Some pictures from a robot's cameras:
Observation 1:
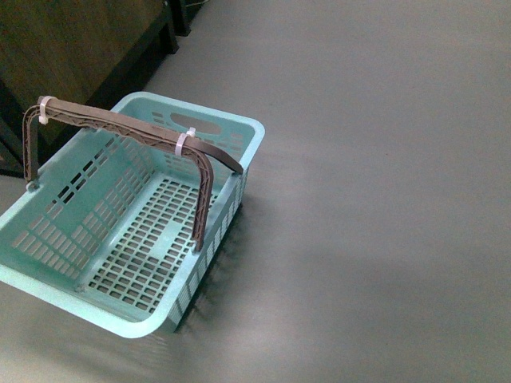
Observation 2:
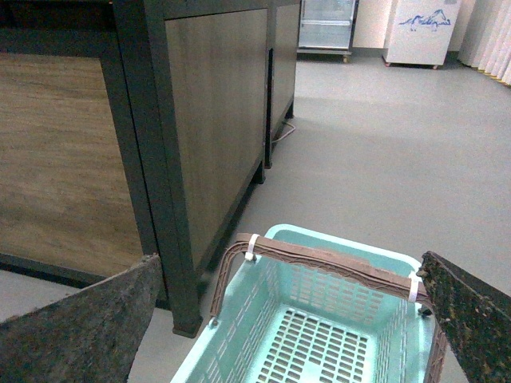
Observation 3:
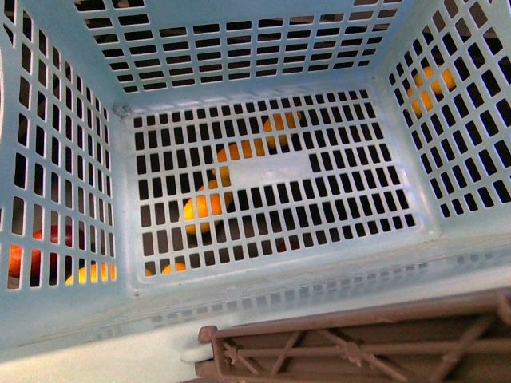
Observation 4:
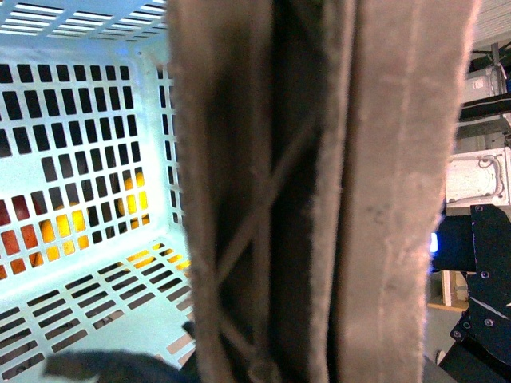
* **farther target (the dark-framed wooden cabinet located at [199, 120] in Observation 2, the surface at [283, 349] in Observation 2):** the surface at [283, 349] in Observation 2
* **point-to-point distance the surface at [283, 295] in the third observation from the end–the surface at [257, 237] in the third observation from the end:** 30.5 cm
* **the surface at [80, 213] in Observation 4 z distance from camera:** 30.7 cm
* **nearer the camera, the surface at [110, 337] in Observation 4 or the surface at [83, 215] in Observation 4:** the surface at [110, 337] in Observation 4
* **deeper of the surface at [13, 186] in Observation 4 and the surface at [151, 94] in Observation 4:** the surface at [151, 94] in Observation 4
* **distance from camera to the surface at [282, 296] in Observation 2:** 68.9 cm
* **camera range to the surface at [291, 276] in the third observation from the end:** 65.9 cm
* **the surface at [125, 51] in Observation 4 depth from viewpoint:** 28.8 cm
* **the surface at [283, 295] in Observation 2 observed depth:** 68.9 cm
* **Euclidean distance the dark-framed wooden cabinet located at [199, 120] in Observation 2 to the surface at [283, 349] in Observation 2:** 45.7 cm
